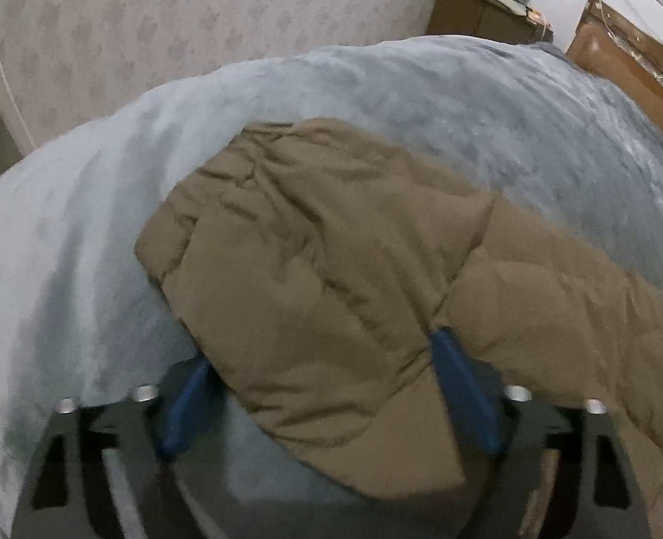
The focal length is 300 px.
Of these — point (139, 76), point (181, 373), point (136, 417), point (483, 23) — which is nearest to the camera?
point (136, 417)

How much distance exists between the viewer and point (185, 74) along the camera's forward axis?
0.851m

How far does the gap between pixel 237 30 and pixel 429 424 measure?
49.76 inches

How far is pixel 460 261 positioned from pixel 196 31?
1.180 meters

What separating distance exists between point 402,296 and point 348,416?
4.7 centimetres

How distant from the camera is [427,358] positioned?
0.340 ft

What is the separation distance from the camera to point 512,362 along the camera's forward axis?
9.4 centimetres

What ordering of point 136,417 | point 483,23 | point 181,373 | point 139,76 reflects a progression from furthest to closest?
point 483,23 → point 139,76 → point 181,373 → point 136,417

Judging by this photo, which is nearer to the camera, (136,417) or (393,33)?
(136,417)

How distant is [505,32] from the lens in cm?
102.8

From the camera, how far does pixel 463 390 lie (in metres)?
0.081

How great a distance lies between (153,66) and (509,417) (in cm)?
121.2

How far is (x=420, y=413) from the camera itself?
0.093 metres

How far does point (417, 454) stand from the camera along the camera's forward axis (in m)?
0.085

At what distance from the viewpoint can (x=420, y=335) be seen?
10.5cm

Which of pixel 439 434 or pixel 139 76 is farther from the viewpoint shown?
pixel 139 76

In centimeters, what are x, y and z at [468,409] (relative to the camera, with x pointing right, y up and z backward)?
(4.1, -4.3, -7.7)

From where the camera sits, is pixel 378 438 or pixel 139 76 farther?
pixel 139 76

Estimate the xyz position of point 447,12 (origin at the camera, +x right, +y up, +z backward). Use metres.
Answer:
(0.681, 1.490, -1.173)

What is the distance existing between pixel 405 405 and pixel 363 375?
1.9 centimetres

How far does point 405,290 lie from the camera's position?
108 millimetres

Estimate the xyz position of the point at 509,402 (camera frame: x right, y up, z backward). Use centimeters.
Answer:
(5.1, -3.9, -7.0)

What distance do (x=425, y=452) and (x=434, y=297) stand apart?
56 mm
